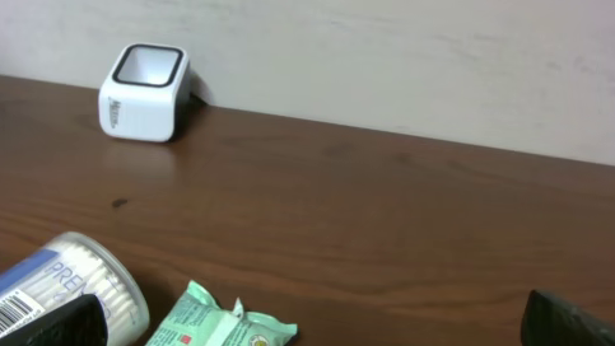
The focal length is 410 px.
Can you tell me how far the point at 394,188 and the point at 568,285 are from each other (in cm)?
19.5

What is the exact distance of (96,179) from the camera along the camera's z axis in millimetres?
422

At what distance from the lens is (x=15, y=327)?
188mm

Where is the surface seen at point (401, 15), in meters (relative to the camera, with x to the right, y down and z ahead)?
(0.123, -0.206, 0.542)

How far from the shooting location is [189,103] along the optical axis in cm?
62.1

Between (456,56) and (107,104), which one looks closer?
(107,104)

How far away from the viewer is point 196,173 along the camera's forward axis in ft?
1.497

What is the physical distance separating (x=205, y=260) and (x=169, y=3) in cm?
38.8

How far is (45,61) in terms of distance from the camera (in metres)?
0.617

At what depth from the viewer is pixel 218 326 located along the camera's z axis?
25.2 centimetres

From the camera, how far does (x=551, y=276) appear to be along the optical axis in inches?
14.94

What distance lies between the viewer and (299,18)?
1.822 feet

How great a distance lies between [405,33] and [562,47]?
0.206m

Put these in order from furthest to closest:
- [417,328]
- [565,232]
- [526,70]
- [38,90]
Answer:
[38,90] > [526,70] > [565,232] > [417,328]

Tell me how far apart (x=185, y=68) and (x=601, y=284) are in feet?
1.675

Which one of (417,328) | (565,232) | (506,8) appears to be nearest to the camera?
(417,328)

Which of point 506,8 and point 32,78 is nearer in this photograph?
point 506,8

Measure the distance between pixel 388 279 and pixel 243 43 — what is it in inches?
15.28

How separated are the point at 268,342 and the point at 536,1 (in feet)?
1.712

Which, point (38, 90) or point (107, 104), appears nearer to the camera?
point (107, 104)

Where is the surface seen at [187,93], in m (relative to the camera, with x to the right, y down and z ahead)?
(-0.164, -0.109, 0.568)

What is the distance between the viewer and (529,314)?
0.303ft

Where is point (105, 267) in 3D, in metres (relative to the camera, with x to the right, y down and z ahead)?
(-0.112, 0.052, 0.227)
